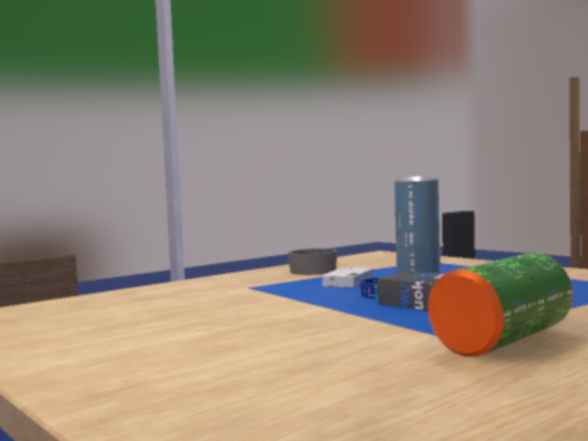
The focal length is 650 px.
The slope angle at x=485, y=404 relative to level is 0 deg.
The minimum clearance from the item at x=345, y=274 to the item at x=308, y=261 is 51mm.
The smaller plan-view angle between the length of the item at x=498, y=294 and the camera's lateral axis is 42 deg.
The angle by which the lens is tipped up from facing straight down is 86 deg.
